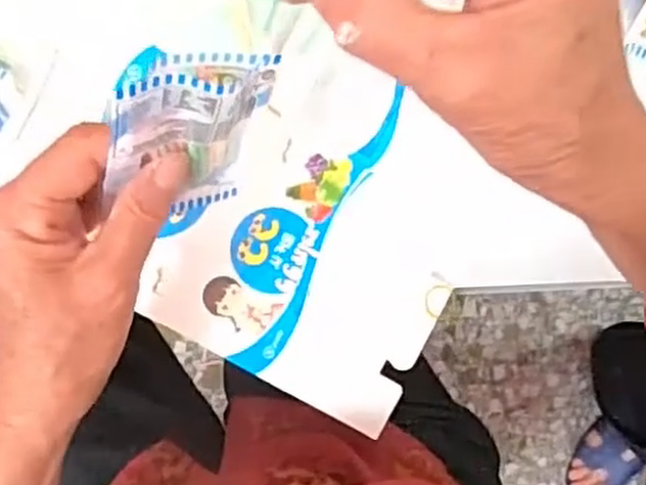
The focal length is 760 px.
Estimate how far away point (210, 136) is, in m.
0.290
